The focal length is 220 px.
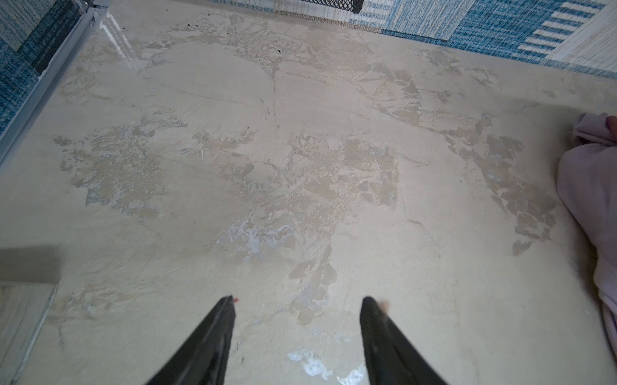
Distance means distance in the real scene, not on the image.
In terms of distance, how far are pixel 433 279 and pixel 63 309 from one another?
34.8cm

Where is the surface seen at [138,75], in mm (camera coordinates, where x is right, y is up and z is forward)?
(-208, 136, 282)

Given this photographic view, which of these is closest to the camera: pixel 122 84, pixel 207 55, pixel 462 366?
pixel 462 366

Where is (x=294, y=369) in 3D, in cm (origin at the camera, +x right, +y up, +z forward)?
(-0.3, -14.9, 18.9)

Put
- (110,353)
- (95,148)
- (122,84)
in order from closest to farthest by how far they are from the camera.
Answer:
(110,353) < (95,148) < (122,84)

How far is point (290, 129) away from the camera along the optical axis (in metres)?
0.281

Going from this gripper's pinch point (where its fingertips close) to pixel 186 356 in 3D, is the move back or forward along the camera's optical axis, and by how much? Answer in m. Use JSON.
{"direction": "back", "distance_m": 0.031}

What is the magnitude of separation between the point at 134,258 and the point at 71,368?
0.082 m

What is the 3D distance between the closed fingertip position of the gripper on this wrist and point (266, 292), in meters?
0.125

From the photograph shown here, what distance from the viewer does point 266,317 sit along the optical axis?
0.657ft

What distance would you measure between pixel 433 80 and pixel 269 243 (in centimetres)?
35.7

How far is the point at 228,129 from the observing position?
26.9 cm

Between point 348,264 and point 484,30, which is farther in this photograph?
point 484,30

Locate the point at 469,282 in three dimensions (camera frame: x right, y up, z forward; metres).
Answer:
(0.191, -0.099, 0.238)

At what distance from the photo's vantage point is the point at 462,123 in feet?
1.070

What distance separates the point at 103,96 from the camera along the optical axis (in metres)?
0.264

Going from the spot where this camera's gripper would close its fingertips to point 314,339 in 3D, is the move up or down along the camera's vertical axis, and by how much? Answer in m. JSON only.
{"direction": "down", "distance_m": 0.081}

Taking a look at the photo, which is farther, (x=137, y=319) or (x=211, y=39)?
(x=211, y=39)

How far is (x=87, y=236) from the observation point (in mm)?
205

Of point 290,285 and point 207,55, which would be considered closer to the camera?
point 290,285

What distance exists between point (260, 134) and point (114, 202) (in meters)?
0.167

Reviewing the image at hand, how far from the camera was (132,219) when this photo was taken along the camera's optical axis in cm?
21.6

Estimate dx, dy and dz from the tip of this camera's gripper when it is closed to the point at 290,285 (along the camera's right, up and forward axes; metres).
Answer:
(-0.006, -0.040, 0.119)

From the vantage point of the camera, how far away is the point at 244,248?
0.721 feet

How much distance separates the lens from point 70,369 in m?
0.170

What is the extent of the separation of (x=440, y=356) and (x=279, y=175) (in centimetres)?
23.4

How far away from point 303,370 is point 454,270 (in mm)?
188
